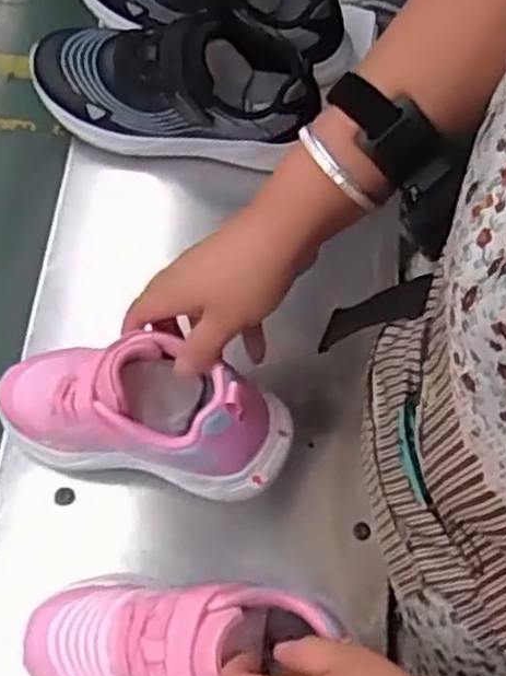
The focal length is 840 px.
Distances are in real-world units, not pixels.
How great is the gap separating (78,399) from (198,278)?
0.338 feet

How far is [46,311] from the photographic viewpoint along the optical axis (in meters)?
0.63

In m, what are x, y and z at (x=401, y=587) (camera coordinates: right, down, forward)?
(0.078, 0.128, 0.449)

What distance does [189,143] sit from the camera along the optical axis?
2.092 ft

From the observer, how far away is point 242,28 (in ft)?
2.05

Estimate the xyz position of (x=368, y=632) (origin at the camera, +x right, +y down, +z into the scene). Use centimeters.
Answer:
(8.4, 20.8, 62.2)

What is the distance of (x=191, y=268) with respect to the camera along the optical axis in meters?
0.47

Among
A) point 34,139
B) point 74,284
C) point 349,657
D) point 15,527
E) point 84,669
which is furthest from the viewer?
point 34,139

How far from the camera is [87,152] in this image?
2.144 ft

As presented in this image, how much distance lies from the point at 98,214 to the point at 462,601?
1.300 ft

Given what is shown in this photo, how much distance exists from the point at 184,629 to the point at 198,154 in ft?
1.12

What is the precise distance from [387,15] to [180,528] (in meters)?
0.46

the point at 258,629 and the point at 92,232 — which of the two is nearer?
the point at 258,629

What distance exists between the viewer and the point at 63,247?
636mm

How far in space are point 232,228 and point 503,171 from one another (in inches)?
9.12

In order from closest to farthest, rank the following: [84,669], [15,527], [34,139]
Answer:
1. [84,669]
2. [15,527]
3. [34,139]

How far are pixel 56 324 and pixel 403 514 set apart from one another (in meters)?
0.32

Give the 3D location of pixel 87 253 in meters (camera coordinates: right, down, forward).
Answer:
(-0.124, -0.065, 0.641)

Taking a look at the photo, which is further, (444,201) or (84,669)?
(84,669)

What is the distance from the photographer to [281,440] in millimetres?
504

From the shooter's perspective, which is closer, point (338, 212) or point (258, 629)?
point (338, 212)

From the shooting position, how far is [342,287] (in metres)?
0.67

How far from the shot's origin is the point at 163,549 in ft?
1.88
